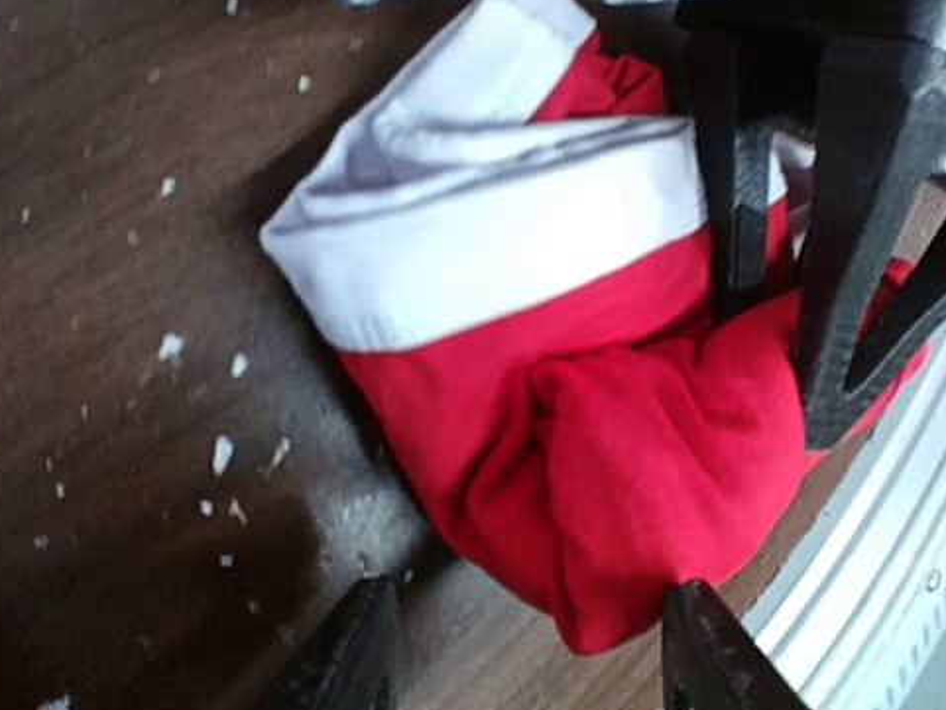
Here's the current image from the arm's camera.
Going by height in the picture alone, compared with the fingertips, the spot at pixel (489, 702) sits lower.
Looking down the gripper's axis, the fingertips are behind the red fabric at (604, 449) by 0.7 in.
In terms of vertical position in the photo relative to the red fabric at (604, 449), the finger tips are further down.
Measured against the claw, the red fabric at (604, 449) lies right.
